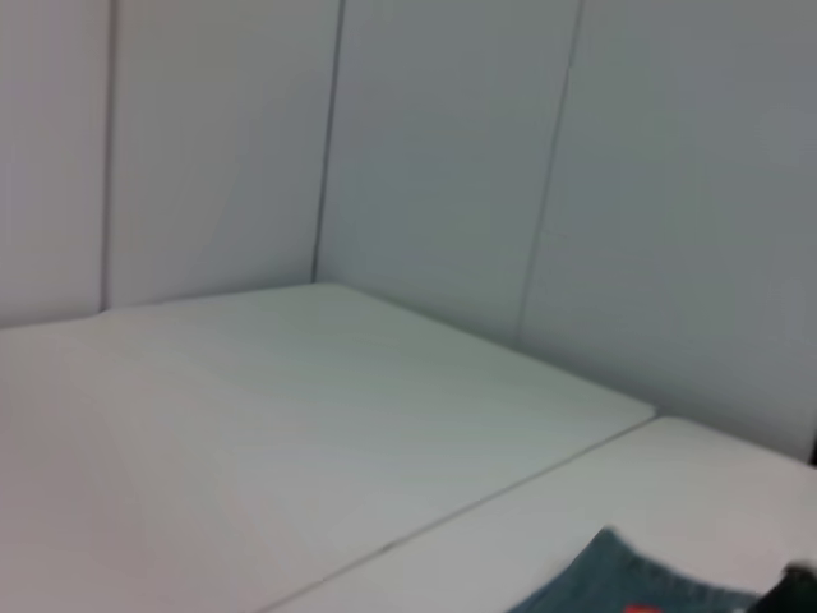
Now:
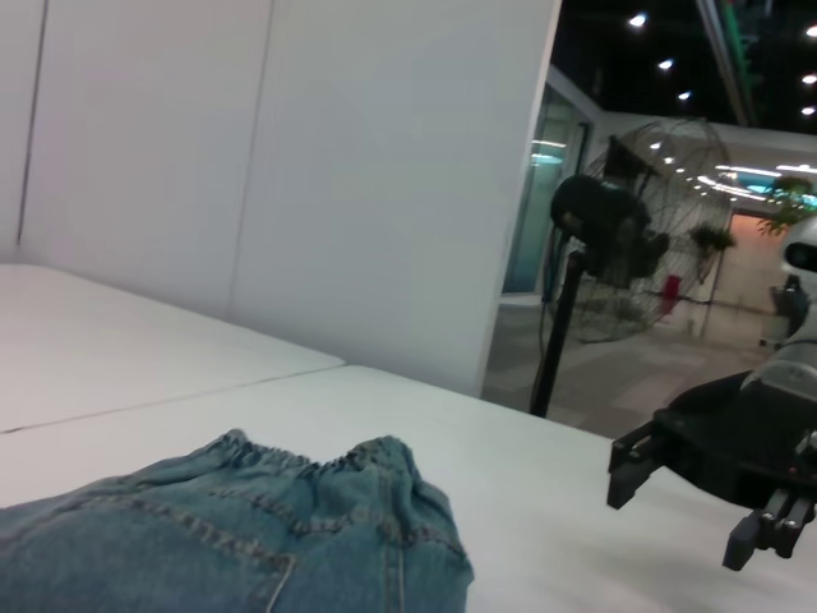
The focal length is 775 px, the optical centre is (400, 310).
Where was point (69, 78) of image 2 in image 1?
[360, 100]
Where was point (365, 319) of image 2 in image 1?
[677, 356]
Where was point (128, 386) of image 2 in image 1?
[467, 468]
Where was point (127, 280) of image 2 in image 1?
[418, 298]
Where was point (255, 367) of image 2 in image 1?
[574, 425]
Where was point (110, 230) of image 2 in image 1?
[401, 250]
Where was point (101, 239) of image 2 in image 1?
[393, 258]
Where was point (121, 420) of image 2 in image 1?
[479, 525]
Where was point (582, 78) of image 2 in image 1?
out of view
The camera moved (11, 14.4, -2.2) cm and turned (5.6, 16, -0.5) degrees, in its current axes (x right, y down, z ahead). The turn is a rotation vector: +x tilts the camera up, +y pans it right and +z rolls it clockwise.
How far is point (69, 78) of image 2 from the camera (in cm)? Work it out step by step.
Same point in image 1: (360, 100)
Lens distortion: small
Corrected for the turn = (360, 100) rotated by (-5.6, -16, 0.5) degrees = (139, 169)
Disparity in y = 169 - 78 = 91 px
Pixels from centre = 169 - 310 = -141 px
Depth = (focal length · move down - pixels from centre · move ahead) / disparity = (775 · 14.4 - (-141) · (-2.2)) / 91 = (11160 - 310.2) / 91 = 10849.8 / 91 = 119.2 cm
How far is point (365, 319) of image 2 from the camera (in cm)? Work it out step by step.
Same point in image 1: (677, 356)
Lens distortion: small
Corrected for the turn = (677, 356) rotated by (-5.6, -16, 0.5) degrees = (450, 430)
Disparity in y = 430 - 319 = 111 px
Pixels from centre = 430 - 310 = 120 px
Depth = (focal length · move down - pixels from centre · move ahead) / disparity = (775 · 14.4 - 120 · (-2.2)) / 111 = (11160 - (-264)) / 111 = 11424 / 111 = 102.9 cm
